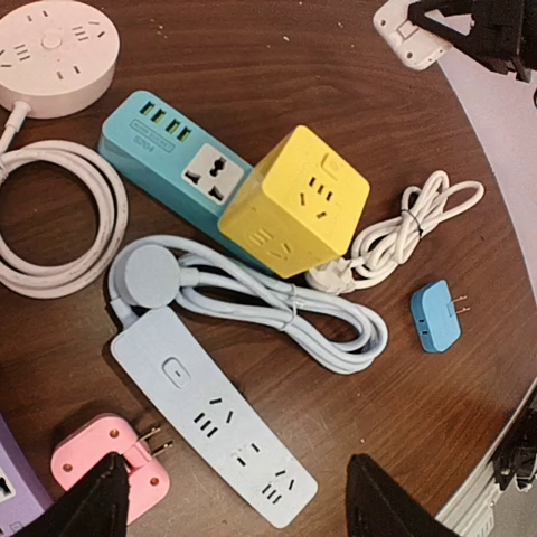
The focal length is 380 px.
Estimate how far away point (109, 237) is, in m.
0.233
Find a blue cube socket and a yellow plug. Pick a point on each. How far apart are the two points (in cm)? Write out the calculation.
Blue cube socket: at (431, 302), depth ≈ 33.2 cm
Yellow plug: at (292, 215), depth ≈ 18.6 cm
Difference in the image plane ≈ 17.2 cm
Depth difference = 33.2 - 18.6 = 14.6 cm
Distance = sqrt(difference in the image plane^2 + depth difference^2) = sqrt(17.2^2 + 14.6^2) = 22.6 cm
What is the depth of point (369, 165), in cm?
35.0
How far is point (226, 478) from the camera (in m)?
0.213
